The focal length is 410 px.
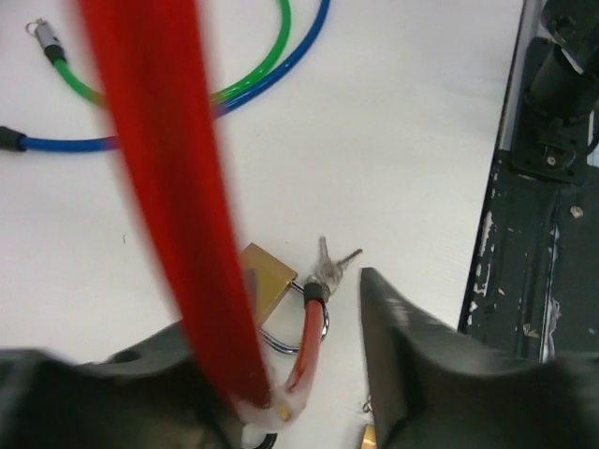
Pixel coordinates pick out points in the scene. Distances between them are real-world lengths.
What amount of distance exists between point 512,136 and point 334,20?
26.1 cm

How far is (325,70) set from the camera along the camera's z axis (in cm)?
46.7

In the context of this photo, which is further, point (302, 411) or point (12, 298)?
point (12, 298)

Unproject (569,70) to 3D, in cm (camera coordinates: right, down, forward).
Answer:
(24.7, -14.1, 35.8)

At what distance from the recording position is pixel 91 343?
0.339m

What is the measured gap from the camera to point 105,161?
424 millimetres

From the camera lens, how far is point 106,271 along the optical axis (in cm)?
36.7

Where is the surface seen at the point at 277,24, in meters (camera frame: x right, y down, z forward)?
(-0.027, -0.251, 0.508)

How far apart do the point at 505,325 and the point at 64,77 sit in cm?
52.8

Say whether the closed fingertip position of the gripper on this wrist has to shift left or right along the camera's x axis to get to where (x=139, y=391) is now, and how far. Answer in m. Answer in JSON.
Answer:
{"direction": "left", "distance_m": 0.021}

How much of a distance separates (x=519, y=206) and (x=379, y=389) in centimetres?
35.1

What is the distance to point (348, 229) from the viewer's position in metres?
0.373

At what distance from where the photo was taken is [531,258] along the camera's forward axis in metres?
0.348

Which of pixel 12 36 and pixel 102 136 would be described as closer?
pixel 102 136

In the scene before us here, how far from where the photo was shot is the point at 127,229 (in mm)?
386

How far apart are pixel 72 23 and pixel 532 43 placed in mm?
571

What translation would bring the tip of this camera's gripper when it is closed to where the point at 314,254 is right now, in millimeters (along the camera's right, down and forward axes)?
(11, 8, 214)

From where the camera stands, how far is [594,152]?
1.294 feet

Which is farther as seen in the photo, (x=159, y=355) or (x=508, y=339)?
(x=508, y=339)

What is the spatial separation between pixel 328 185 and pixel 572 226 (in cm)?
22.7

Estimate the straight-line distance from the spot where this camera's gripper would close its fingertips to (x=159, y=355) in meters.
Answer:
0.081

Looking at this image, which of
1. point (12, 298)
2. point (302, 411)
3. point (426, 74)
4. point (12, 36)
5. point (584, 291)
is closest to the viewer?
point (302, 411)

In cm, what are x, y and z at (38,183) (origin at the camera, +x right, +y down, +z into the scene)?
(-26.3, -4.1, 41.6)

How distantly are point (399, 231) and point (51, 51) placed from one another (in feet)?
1.473

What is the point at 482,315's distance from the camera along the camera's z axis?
1.076ft

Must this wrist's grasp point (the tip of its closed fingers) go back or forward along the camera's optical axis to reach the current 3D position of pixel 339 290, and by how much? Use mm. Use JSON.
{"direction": "forward", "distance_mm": 197}

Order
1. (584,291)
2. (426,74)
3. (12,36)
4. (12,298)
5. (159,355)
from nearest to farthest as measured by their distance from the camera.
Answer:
(159,355) < (584,291) < (12,298) < (426,74) < (12,36)
